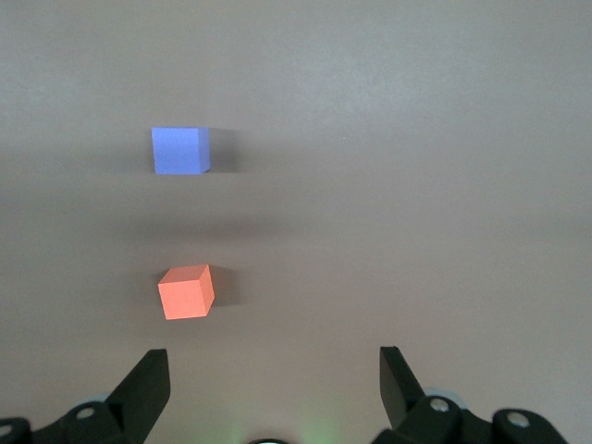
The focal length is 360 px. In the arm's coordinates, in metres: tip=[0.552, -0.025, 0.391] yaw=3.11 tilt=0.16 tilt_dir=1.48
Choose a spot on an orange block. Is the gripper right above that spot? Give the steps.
Orange block: pixel (187, 290)
Where the gripper would land: (290, 191)
Error right in the image ≈ -0.152 m
Error up in the image ≈ -0.133 m
Image right, in the arm's axes = (cos(yaw), sin(yaw)) = (cos(3.11), sin(3.11)) = (-1.000, 0.032)
Image up, in the arm's axes = (-sin(yaw), cos(yaw)) = (-0.032, -1.000)
Move = error right × image right + error up × image up = -0.152 × (-1.000, 0.032) + (-0.133) × (-0.032, -1.000) = (0.156, 0.128) m
New position = tip + move = (0.552, -0.025) + (0.156, 0.128) = (0.708, 0.103) m
Length of the move = √(0.156² + 0.128²) = 0.202 m
Lined up (within 0.02 m)? 0.202 ≥ 0.02, so no
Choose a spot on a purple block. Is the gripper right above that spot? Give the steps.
Purple block: pixel (180, 151)
Where the gripper would land: (290, 191)
Error right in the image ≈ -0.139 m
Error up in the image ≈ 0.068 m
Image right, in the arm's axes = (cos(yaw), sin(yaw)) = (cos(3.11), sin(3.11)) = (-1.000, 0.032)
Image up, in the arm's axes = (-sin(yaw), cos(yaw)) = (-0.032, -1.000)
Move = error right × image right + error up × image up = -0.139 × (-1.000, 0.032) + 0.068 × (-0.032, -1.000) = (0.137, -0.072) m
New position = tip + move = (0.552, -0.025) + (0.137, -0.072) = (0.689, -0.097) m
Length of the move = √(0.137² + (-0.072)²) = 0.155 m
Lined up (within 0.02 m)? 0.155 ≥ 0.02, so no
